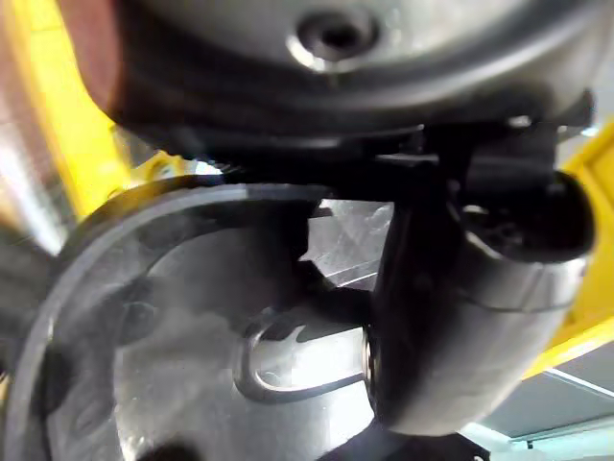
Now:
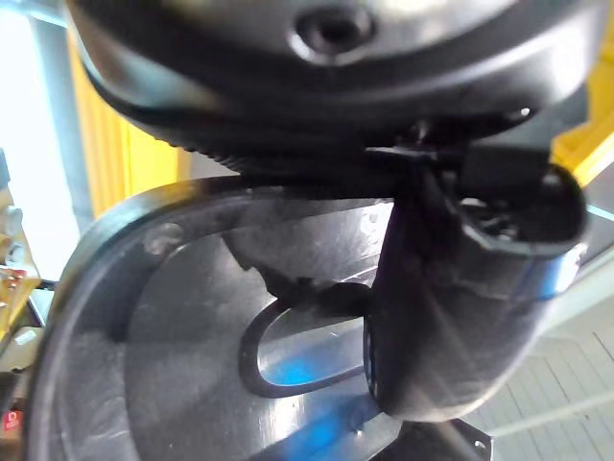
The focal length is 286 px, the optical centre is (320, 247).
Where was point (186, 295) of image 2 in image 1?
moved
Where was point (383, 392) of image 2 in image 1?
on the gripper
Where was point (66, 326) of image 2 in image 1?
moved
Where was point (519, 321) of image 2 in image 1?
on the gripper
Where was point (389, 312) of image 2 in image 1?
on the gripper
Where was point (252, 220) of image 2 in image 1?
moved
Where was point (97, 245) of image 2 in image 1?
moved
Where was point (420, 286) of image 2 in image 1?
on the gripper
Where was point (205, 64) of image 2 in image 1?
on the gripper
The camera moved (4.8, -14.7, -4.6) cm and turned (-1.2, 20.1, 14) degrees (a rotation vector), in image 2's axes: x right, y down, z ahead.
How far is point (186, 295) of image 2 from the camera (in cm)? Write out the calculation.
Match in image 1: it moved, so can't triangulate
Estimated depth: about 8.2 cm
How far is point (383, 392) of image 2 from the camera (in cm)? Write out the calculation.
Match in image 1: it moves with the camera, so can't triangulate
Estimated depth: about 8.6 cm
